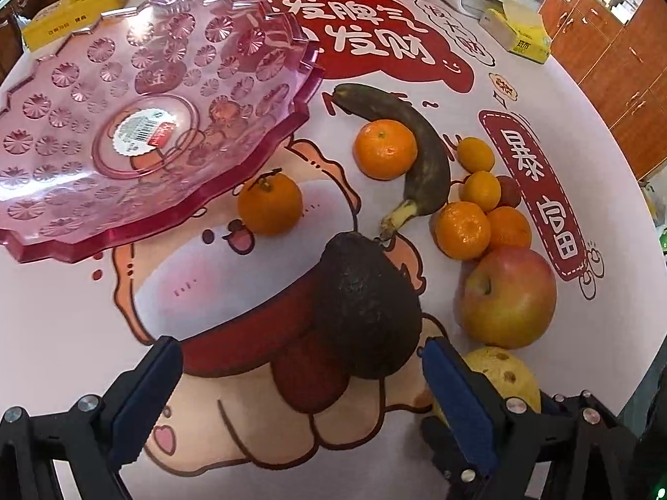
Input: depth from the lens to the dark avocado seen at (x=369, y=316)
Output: 13.7 centimetres
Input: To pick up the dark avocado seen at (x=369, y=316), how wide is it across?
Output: 5.1 centimetres
